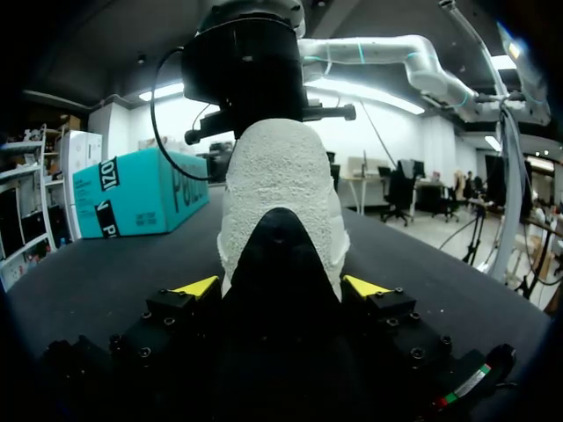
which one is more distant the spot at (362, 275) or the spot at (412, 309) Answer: the spot at (362, 275)
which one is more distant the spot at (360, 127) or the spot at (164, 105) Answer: the spot at (360, 127)
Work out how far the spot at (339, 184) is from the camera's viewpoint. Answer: 335 cm
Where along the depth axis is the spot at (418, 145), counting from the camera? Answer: 349 cm
